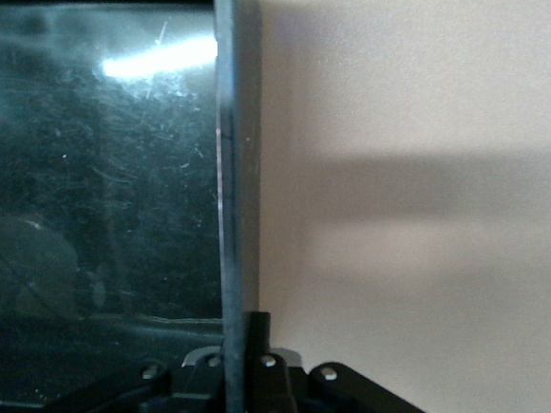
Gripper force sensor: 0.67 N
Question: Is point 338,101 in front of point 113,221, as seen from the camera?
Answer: Yes.

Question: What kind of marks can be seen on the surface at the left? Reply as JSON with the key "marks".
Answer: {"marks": "scratches"}

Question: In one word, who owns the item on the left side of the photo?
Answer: Unknown

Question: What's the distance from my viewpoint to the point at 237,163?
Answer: Approx. 8.7 cm.

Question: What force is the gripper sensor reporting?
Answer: It reads 0.67 N.

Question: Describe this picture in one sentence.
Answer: A dark, shiny, scratched panel with a bright reflection and a thick edge fills the left side, next to a pale surface with a soft shadow across it, with black gripper parts at the bottom.

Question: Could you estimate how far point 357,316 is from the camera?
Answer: Approx. 18.0 cm.

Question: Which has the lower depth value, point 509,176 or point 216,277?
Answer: Point 509,176.

